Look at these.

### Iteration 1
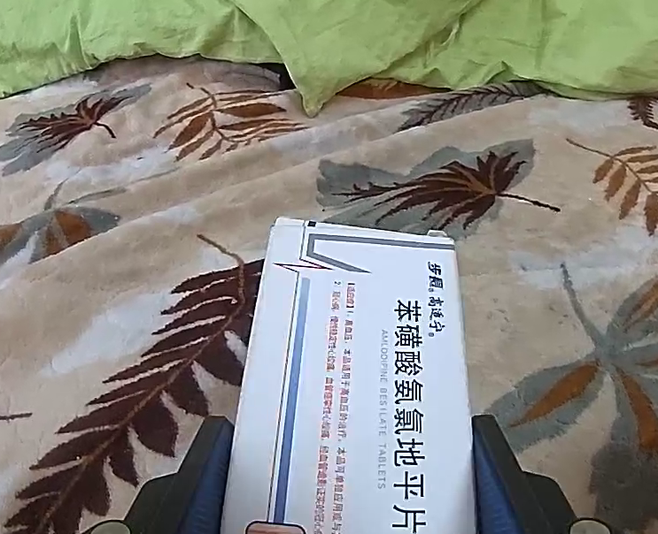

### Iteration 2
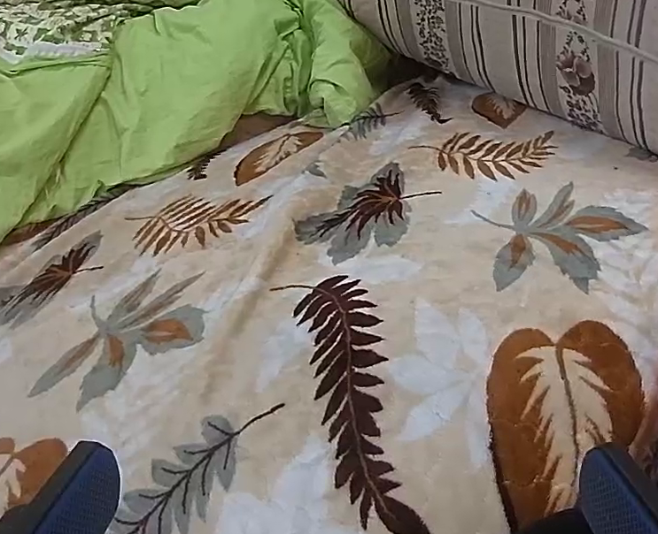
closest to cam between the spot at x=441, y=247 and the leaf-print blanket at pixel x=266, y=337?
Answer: The leaf-print blanket at pixel x=266, y=337
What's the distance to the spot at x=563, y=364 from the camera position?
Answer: Approximately 30.5 centimeters
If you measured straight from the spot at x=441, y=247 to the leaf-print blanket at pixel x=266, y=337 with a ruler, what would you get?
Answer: Approximately 16.2 centimeters
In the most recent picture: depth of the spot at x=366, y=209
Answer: Approximately 52.0 centimeters
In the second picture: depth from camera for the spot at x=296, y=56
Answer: Approximately 84.2 centimeters
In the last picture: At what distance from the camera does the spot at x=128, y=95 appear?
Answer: Approximately 74.1 centimeters
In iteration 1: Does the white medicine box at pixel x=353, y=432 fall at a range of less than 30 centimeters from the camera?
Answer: Yep
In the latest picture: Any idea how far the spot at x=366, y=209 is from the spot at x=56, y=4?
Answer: Approximately 72.6 centimeters
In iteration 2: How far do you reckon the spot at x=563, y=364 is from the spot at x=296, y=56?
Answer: Approximately 69.8 centimeters
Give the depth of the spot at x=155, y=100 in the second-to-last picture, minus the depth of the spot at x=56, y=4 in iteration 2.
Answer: -33.9 centimeters
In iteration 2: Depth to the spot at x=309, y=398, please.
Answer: Approximately 31.6 centimeters
